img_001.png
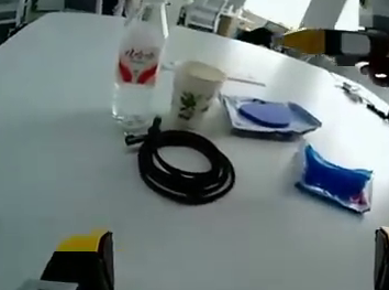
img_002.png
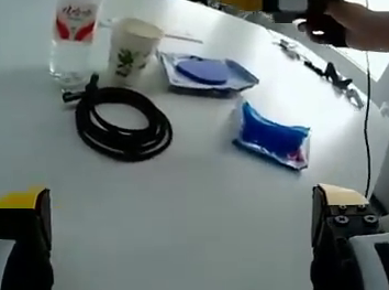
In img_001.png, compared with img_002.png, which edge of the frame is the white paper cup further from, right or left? left
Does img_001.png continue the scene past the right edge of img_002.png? no
